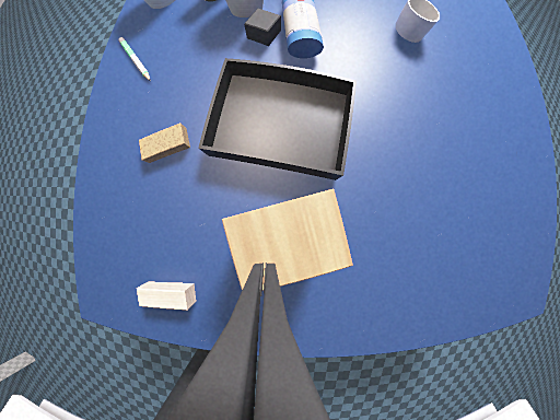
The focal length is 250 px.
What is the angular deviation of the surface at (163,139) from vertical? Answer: 90 degrees.
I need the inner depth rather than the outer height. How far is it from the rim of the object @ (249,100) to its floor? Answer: 3.7 centimetres.
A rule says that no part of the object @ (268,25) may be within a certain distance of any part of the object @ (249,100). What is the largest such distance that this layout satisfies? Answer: 5.5 centimetres.
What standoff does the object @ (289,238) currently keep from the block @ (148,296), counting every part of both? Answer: 9.4 centimetres.
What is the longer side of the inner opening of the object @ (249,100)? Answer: 15.5 centimetres.
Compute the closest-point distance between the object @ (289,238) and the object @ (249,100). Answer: 2.9 centimetres.
